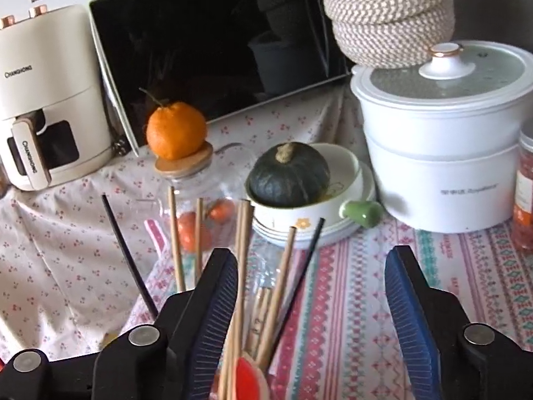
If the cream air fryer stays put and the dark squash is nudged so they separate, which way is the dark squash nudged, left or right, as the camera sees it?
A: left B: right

B

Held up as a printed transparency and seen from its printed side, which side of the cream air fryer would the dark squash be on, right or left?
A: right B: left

A

